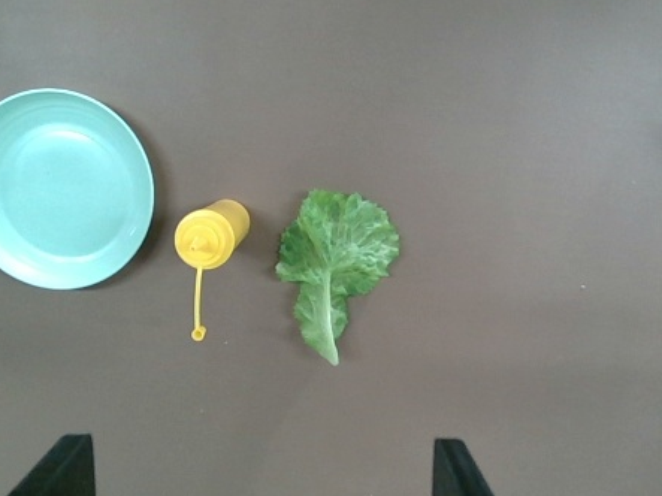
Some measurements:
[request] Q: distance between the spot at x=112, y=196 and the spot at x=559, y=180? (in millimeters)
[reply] 457
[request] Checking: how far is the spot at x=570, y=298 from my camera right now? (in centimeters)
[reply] 61.7
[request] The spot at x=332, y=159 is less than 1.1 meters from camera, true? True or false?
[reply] true
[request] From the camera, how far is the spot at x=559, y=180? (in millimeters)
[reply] 596
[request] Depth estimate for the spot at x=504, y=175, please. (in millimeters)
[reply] 594
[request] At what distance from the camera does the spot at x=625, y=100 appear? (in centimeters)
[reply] 58.4
